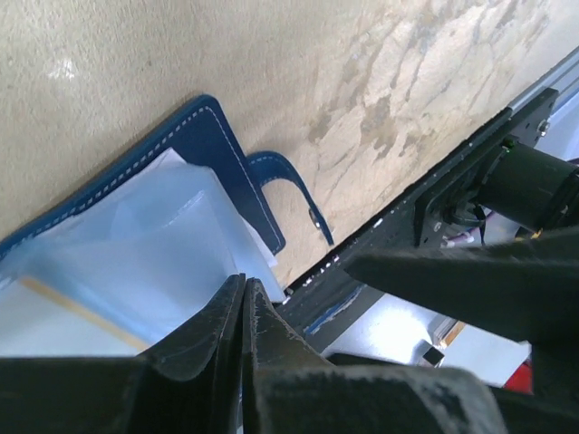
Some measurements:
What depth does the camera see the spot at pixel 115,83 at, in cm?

11.4 cm.

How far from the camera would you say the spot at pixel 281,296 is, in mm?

244 mm.

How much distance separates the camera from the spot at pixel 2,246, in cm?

11.4 cm.

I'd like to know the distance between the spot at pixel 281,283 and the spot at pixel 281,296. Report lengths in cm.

0.9 cm.

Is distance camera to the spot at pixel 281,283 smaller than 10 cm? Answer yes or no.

No.

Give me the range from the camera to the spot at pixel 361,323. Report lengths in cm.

38.3 cm.

